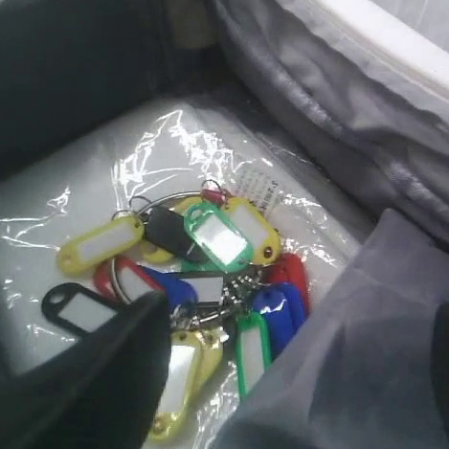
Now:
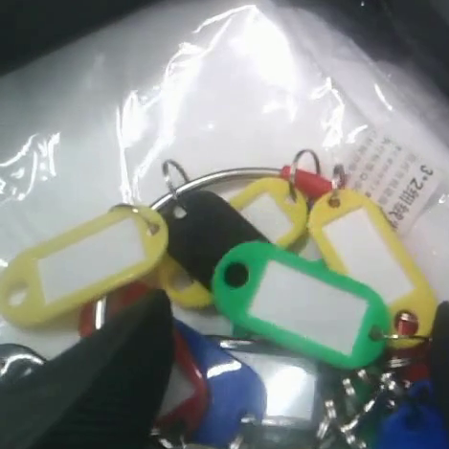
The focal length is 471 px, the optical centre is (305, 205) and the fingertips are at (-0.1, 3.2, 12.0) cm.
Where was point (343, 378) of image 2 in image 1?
[232, 280]
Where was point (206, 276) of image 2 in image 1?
[166, 245]
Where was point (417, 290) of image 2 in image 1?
[273, 241]
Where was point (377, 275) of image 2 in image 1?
[254, 236]
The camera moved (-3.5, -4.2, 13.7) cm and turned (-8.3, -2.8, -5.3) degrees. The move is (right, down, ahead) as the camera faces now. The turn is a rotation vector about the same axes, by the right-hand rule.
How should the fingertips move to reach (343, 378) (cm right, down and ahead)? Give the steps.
Same point in image 1: (232, 280)
Lens distortion: small
With the camera's turn undone = (232, 280) rotated by (8.3, 2.8, 5.3) degrees = (253, 205)
Disparity in y = 205 - 378 = -173 px
Pixels from centre = 205 - 205 = 0 px
Depth = (focal length * move down - pixels from centre * move ahead) / disparity = (471 * (-4.2) - 0 * 13.7) / (-173) = (-1978.2 - 0) / (-173) = -1978.2 / (-173) = 11.4 cm
Right of the camera = (x - centre x) * depth / focal length = (343 - 305) * 11.4 / 471 = 0.9 cm
Down from the camera = (y - centre y) * depth / focal length = (378 - 205) * 11.4 / 471 = 4.2 cm
From the fingertips = (right, down, depth) - fingertips = (0.9, 4.2, 11.4) - (-0.1, 3.2, 12.0) = (1.0, 1.0, -0.6) cm
Would closing now pinch that exact spot? yes
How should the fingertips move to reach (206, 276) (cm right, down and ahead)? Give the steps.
Same point in image 1: (166, 245)
Lens distortion: small
With the camera's turn undone = (166, 245) rotated by (8.3, 2.8, 5.3) degrees = (191, 165)
Disparity in y = 165 - 276 = -111 px
Pixels from centre = 165 - 205 = -40 px
Depth = (focal length * move down - pixels from centre * move ahead) / disparity = (471 * (-4.2) - (-40) * 13.7) / (-111) = (-1978.2 - (-548)) / (-111) = -1430.2 / (-111) = 12.9 cm
Right of the camera = (x - centre x) * depth / focal length = (206 - 305) * 12.9 / 471 = -2.7 cm
Down from the camera = (y - centre y) * depth / focal length = (276 - 205) * 12.9 / 471 = 1.9 cm
From the fingertips = (right, down, depth) - fingertips = (-2.7, 1.9, 12.9) - (-0.1, 3.2, 12.0) = (-2.6, -1.3, 0.9) cm
Would closing now pinch that exact spot? maybe
